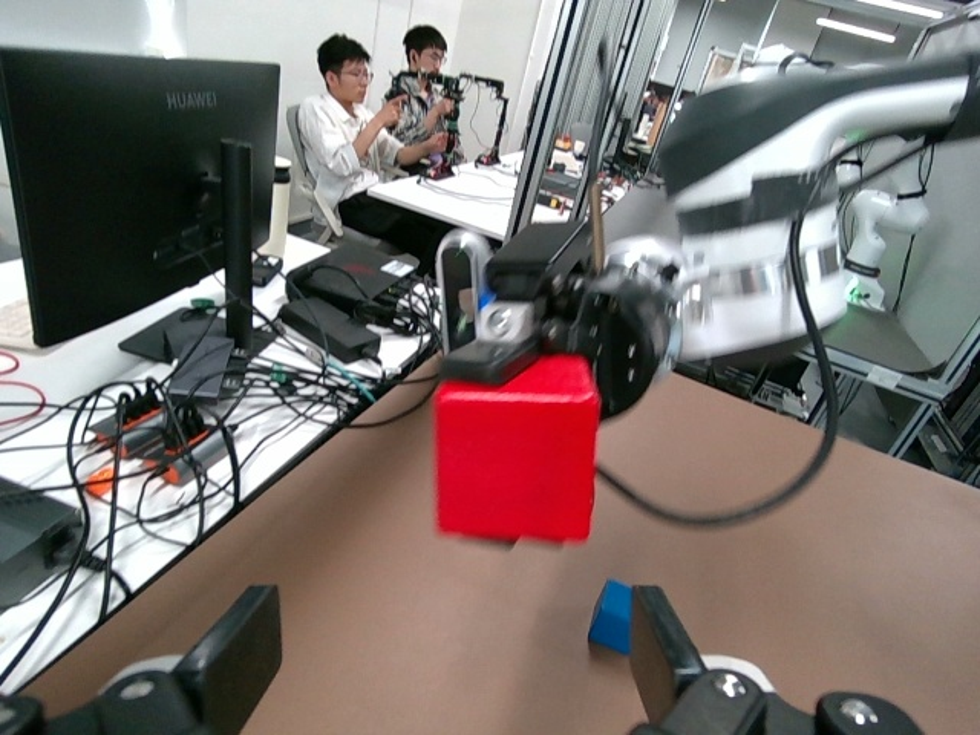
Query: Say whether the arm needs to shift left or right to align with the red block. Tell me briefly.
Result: The answer is right.
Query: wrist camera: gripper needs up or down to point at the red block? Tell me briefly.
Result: Up, toward the red block.
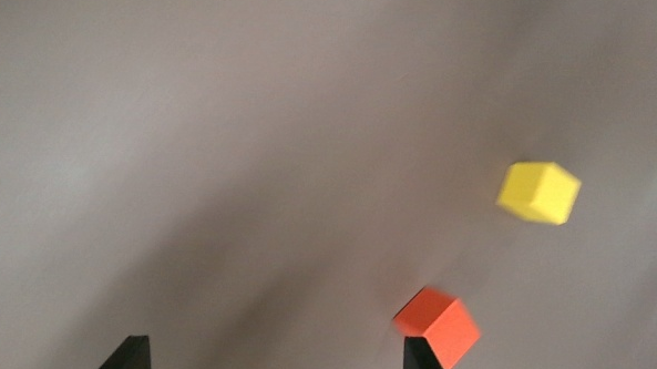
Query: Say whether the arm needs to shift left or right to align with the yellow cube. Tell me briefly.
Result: The answer is right.
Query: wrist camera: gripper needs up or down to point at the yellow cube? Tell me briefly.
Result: Up, toward the yellow cube.
